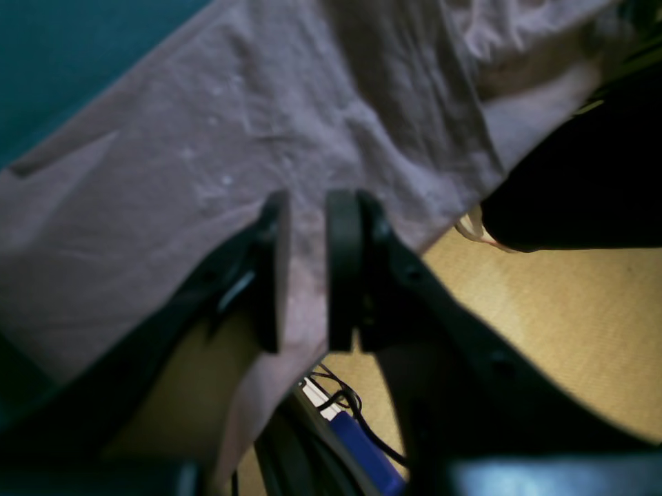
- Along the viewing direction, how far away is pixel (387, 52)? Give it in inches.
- 7.0 in.
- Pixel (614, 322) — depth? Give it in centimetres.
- 132.0 cm.
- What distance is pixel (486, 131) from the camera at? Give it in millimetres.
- 189 mm.
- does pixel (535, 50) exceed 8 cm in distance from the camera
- Yes.
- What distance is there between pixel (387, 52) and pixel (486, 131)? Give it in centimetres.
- 6.2 cm.
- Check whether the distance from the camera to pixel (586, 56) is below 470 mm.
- Yes.
